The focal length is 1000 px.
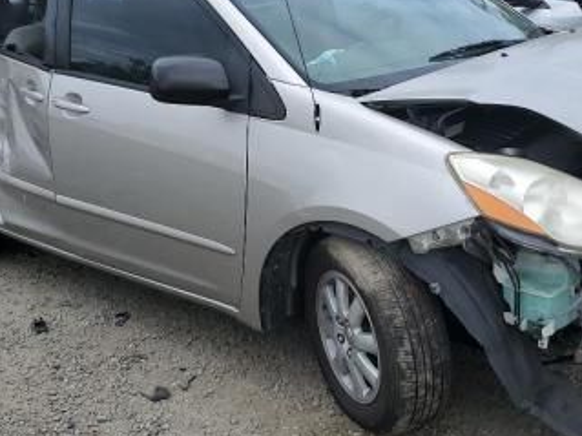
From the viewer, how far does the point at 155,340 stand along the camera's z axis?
4.43m

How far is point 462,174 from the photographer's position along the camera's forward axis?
3.13 metres

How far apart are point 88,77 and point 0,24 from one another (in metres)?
1.13

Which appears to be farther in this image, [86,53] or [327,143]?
[86,53]

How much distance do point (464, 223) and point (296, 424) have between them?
1106 millimetres

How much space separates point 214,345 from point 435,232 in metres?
1.54

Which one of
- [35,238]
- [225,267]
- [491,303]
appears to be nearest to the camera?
[491,303]

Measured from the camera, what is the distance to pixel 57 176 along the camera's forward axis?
442 cm

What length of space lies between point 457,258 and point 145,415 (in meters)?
1.40

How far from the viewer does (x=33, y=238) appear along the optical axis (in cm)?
473

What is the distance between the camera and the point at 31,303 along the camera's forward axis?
4870 millimetres

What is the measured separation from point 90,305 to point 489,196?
7.84ft

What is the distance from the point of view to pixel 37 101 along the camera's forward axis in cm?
445

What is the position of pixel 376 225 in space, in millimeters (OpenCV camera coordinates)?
(279, 23, 3246)

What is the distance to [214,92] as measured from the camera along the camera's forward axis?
357 cm

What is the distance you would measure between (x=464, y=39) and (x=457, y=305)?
4.72ft

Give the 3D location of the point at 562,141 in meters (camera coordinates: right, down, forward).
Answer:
(0.97, -0.27, 3.55)

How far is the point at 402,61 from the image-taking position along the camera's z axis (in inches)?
152

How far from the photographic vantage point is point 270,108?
3573mm

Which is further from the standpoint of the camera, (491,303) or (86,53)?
(86,53)

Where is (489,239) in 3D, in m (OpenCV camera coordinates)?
(0.63, 0.07, 3.14)

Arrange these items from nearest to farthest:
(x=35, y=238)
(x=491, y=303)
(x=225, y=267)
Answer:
(x=491, y=303)
(x=225, y=267)
(x=35, y=238)

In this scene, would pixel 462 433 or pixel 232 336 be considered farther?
pixel 232 336
